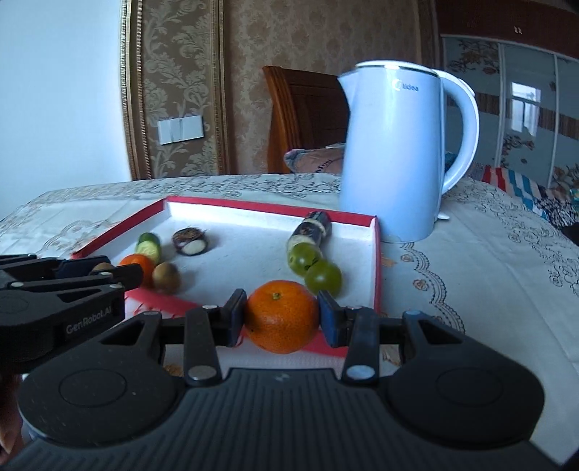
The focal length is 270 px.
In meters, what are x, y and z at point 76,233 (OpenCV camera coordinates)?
(-0.356, 0.007, 0.371)

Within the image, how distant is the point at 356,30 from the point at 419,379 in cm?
195.1

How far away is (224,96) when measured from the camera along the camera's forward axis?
991mm

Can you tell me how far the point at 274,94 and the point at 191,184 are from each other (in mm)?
741

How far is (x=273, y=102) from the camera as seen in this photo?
3.629 feet

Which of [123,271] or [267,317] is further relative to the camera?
[123,271]

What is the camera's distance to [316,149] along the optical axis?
1.261 m

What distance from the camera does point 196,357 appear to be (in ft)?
0.205

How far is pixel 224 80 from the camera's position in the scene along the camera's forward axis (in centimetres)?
98.4

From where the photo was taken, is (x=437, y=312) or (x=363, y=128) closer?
(x=437, y=312)

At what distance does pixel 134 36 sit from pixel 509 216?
1.191m

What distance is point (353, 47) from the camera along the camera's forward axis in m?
1.408

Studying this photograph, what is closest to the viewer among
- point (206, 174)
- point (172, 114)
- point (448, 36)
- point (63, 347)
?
point (63, 347)

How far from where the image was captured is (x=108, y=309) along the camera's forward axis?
0.106 meters

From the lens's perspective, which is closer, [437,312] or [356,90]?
[437,312]

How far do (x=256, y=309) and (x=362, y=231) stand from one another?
0.231 m

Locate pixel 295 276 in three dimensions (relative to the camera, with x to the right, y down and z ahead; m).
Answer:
(0.014, 0.047, 0.268)

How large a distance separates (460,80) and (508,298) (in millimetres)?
283

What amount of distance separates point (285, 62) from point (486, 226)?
119.3 centimetres

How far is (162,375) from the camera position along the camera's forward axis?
5.1 cm

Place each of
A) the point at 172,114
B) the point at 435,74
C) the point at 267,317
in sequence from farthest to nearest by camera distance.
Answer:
the point at 172,114 > the point at 435,74 > the point at 267,317

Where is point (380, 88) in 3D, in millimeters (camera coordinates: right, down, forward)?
(120, -171, 279)

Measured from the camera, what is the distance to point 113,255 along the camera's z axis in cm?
30.2
